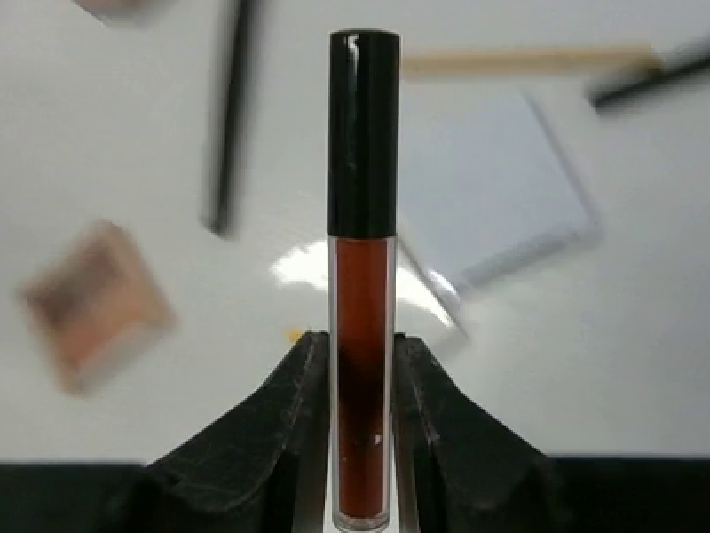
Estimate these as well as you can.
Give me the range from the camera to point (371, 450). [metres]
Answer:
0.151 m
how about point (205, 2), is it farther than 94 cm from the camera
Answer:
no
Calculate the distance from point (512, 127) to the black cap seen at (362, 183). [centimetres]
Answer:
19.6 cm
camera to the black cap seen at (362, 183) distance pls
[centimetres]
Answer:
13.9 cm
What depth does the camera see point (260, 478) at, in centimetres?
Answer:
7.2 cm
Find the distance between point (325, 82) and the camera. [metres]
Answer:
0.355 m
